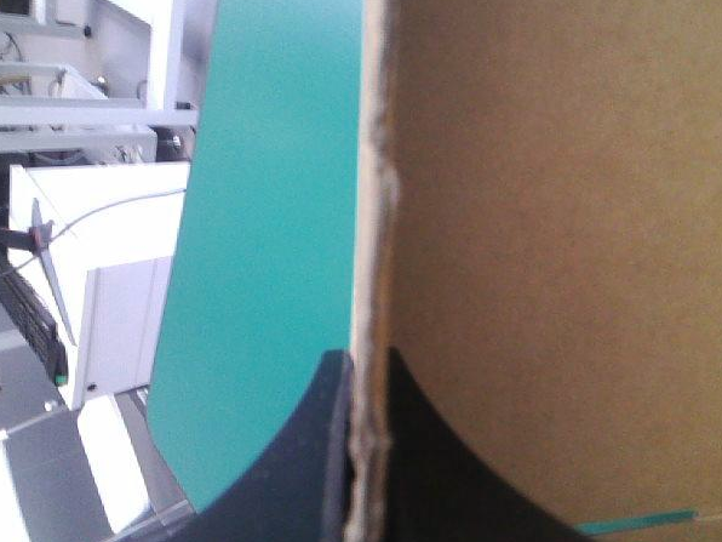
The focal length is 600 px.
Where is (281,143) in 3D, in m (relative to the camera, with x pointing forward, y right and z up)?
(0.410, -0.055, 0.088)

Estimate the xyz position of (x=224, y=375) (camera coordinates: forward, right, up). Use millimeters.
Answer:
(518, -116, -89)

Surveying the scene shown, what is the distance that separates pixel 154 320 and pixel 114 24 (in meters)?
1.409

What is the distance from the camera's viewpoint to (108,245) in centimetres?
136.4

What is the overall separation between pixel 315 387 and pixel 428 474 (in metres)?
0.029

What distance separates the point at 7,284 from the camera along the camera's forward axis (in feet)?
5.327

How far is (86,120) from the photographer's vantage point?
1.604 m

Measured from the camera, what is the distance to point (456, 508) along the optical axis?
0.068m

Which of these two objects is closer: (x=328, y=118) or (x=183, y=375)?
(x=328, y=118)

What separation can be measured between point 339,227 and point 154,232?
1197mm

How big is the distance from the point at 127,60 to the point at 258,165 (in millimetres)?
2105

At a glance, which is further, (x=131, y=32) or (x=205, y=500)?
(x=131, y=32)

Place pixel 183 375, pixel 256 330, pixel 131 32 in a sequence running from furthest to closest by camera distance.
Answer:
pixel 131 32 → pixel 183 375 → pixel 256 330

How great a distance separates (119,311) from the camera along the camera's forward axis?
4.537 ft

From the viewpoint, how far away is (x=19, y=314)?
1597mm

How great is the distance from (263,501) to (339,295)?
0.325m

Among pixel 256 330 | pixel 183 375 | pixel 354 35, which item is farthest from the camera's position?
pixel 183 375

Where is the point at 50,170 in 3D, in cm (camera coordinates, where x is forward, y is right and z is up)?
(155.8, -81.0, 26.4)

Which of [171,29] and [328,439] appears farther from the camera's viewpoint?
[171,29]

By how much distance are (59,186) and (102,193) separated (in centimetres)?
9.8

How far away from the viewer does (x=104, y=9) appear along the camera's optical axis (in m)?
2.299

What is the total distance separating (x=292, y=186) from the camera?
410mm

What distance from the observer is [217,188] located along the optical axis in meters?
0.478
